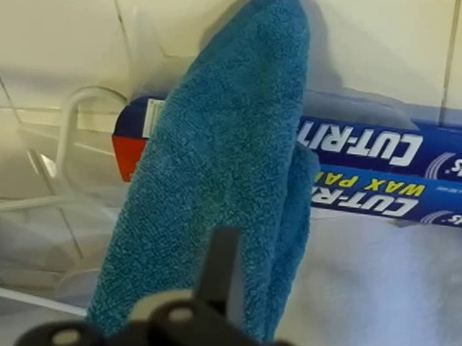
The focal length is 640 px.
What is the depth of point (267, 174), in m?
0.312
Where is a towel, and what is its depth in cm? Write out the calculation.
Pixel: (225, 173)
Edges: (149, 141), (310, 195)
Size in the image = √((310 − 149)² + (195 − 141)²) = 170 px
Physical size ≈ 9.1 cm
Distance = focal length × physical size / size in the image = 640 × 9.1 / 170 = 34.3 cm
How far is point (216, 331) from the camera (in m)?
0.110
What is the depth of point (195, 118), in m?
0.350
